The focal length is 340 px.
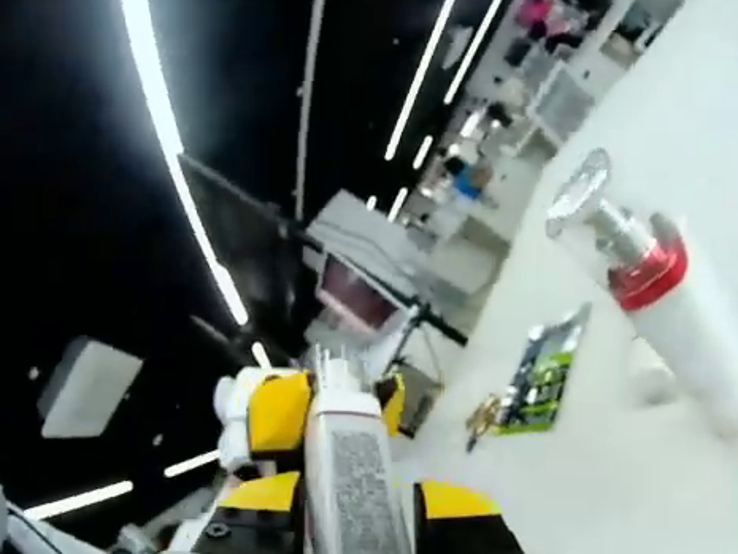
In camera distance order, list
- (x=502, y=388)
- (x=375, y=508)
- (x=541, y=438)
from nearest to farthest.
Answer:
(x=375, y=508) → (x=541, y=438) → (x=502, y=388)

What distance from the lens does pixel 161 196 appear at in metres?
2.22

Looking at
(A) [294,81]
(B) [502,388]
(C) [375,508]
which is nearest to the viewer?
(C) [375,508]

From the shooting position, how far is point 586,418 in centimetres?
22.3

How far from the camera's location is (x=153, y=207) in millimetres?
2213

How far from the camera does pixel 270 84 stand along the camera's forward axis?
2517 millimetres

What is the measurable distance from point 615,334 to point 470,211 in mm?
2779

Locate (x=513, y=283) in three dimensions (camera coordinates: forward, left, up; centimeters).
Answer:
(64.8, -29.6, -0.6)

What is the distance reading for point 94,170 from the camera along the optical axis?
1.57m

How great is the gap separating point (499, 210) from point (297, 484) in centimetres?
283.8

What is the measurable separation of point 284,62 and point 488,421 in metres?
3.04

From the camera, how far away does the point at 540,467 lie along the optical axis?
0.765 feet

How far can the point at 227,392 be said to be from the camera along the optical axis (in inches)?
9.66

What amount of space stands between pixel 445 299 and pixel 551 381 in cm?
381.9

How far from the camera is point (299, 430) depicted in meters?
0.13

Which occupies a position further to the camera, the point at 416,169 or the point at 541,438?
the point at 416,169

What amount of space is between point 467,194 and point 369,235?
1839mm

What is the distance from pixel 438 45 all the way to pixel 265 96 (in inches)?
107.84

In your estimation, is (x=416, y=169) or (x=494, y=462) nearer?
(x=494, y=462)

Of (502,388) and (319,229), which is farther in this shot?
(319,229)

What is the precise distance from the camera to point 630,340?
227 millimetres

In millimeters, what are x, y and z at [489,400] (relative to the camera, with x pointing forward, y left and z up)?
(416, -167, -165)

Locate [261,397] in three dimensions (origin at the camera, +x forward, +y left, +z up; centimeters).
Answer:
(13.3, 4.7, -5.1)
